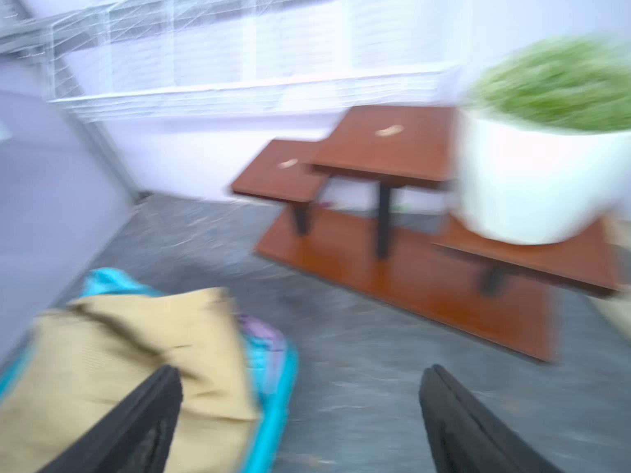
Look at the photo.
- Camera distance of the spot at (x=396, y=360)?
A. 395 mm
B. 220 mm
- A. 395 mm
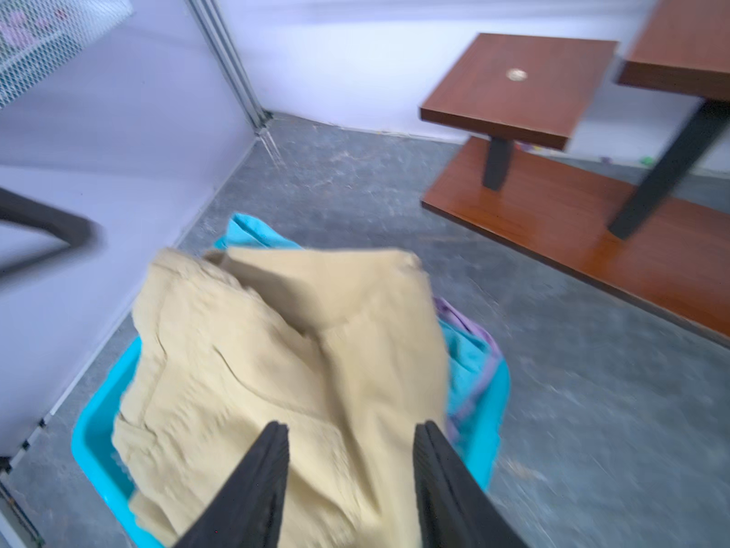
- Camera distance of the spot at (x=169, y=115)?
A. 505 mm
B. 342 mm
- A. 505 mm
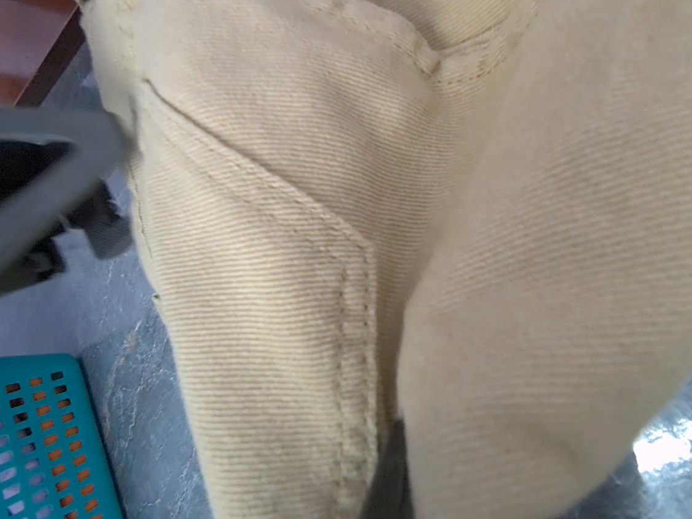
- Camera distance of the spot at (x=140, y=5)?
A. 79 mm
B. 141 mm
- B. 141 mm
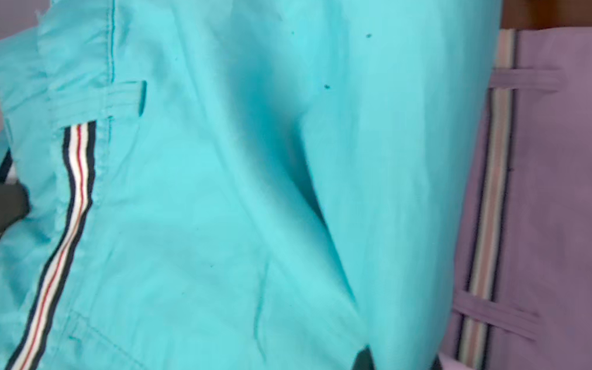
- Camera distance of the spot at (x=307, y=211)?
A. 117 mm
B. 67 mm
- A. 117 mm
